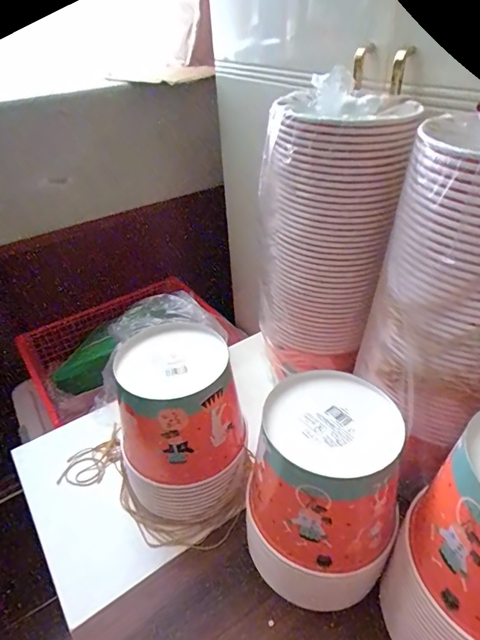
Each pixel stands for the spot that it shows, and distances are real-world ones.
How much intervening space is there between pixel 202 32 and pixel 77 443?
1152 millimetres

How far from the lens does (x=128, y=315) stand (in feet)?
2.718

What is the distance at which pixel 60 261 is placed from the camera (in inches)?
35.72

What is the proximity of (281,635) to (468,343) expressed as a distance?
35.3 centimetres

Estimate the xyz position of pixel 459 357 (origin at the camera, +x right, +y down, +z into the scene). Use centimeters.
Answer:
(20.5, 3.5, 38.7)

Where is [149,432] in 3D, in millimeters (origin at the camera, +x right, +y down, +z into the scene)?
(-97, 121, 444)

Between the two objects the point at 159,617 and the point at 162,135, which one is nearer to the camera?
the point at 159,617

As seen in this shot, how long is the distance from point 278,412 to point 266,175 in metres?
0.289

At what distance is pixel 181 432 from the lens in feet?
1.461

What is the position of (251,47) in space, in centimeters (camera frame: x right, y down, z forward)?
(5.1, -120.3, 182.1)

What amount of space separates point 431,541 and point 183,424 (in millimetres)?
249

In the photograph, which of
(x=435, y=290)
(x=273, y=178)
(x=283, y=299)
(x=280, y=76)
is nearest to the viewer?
(x=435, y=290)

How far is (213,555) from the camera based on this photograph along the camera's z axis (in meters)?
0.498

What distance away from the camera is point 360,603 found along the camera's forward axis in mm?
453

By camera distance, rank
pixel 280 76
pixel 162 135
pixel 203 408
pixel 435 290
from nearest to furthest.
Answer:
1. pixel 435 290
2. pixel 203 408
3. pixel 162 135
4. pixel 280 76

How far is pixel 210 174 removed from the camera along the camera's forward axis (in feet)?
3.734

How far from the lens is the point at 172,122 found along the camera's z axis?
94.7 cm

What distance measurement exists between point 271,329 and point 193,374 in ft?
0.662

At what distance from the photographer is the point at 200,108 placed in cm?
100.1

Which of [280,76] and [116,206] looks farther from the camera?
[280,76]

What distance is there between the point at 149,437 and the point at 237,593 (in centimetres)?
20.5

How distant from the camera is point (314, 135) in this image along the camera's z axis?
0.431m

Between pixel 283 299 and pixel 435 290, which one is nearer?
pixel 435 290
